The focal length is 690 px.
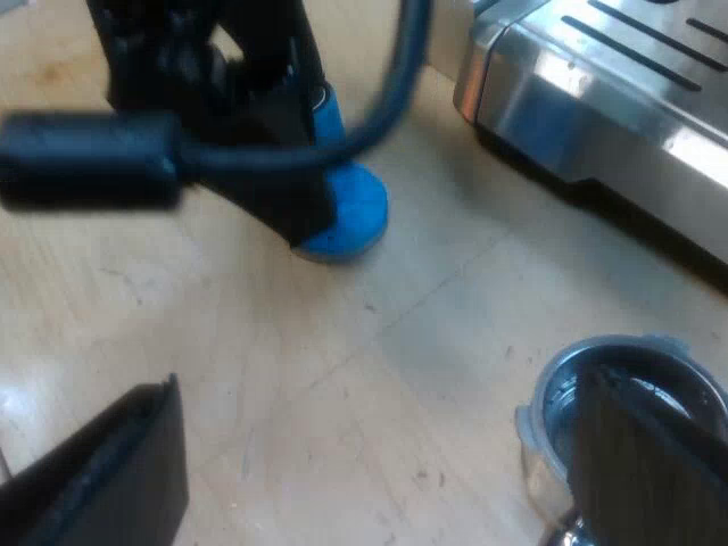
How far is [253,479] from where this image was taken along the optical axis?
249 millimetres

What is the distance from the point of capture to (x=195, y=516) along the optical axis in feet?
0.80

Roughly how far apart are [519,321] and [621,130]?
81mm

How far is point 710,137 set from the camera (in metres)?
0.24

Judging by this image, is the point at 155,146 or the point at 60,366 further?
the point at 60,366

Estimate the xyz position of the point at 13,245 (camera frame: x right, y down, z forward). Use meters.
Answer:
(-0.171, -0.019, 0.333)

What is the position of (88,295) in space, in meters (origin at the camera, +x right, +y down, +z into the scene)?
(-0.126, 0.004, 0.309)

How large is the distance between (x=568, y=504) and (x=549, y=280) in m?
0.09

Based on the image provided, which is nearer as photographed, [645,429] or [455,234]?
[645,429]

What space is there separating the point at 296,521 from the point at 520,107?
0.606 feet

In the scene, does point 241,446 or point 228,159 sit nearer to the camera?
point 228,159

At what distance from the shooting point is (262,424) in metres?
0.26

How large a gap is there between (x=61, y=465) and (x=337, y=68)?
33.6 centimetres

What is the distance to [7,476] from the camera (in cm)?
26.1

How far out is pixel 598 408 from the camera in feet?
0.34

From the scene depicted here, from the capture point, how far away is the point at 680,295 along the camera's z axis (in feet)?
0.89

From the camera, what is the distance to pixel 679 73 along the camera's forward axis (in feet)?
0.87
